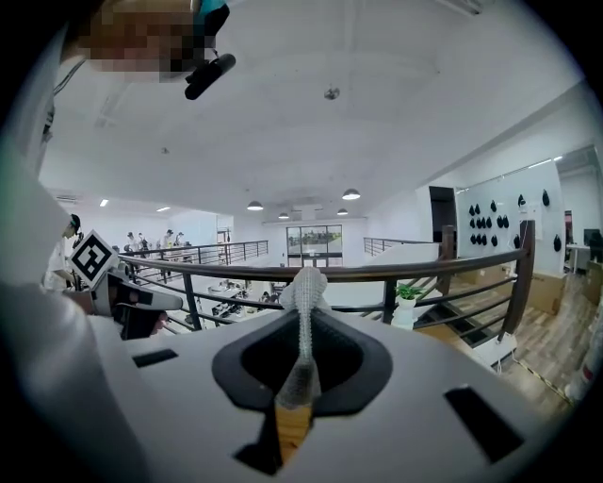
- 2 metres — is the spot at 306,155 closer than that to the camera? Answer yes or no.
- no
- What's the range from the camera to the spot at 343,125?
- around 2.4 metres
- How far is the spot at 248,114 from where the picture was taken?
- around 1.9 metres
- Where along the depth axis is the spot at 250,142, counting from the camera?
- around 2.6 metres
